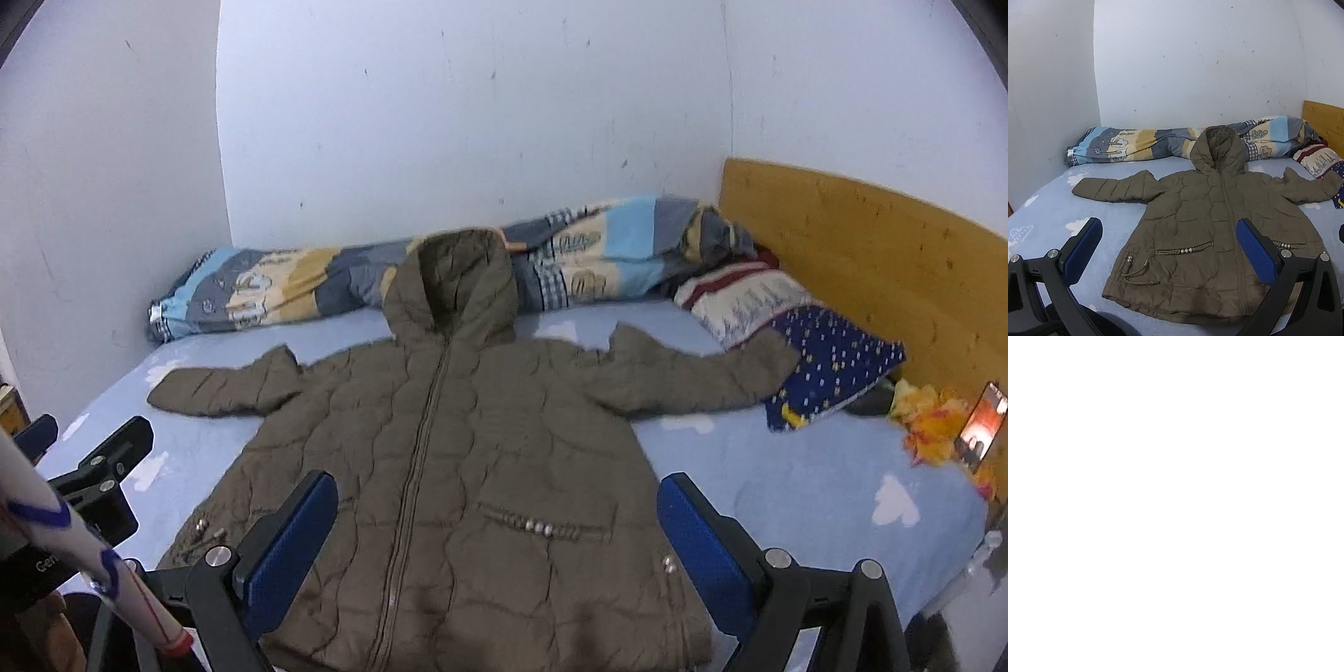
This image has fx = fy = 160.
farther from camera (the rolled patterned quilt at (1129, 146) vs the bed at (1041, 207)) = The rolled patterned quilt.
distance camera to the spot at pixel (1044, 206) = 50.0 centimetres.
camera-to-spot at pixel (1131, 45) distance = 100.8 centimetres.
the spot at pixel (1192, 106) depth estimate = 121.1 centimetres.
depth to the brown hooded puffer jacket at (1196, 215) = 42.6 centimetres.
